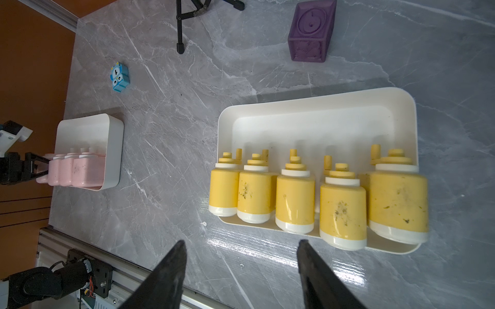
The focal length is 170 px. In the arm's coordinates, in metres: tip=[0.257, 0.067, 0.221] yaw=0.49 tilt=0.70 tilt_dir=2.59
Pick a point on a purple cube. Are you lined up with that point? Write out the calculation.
Purple cube: at (312, 28)
Going straight down, the gripper lands at: (283, 209)
Error right in the image: about 0.040 m
Error up in the image: about 0.234 m
Image right, in the arm's axes = (cos(yaw), sin(yaw)) = (cos(0.49), sin(0.49)) = (0.882, 0.471)
Image up, in the arm's axes = (-sin(yaw), cos(yaw)) = (-0.471, 0.882)
Move = error right * image right + error up * image up = 0.040 * (0.882, 0.471) + 0.234 * (-0.471, 0.882) = (-0.075, 0.225) m
Goal = tip + move = (0.257, 0.067) + (-0.075, 0.225) = (0.182, 0.292) m
Length of the move = sqrt((-0.075)^2 + 0.225^2) = 0.237 m
Lined up (within 0.02 m)? 0.237 >= 0.02, so no
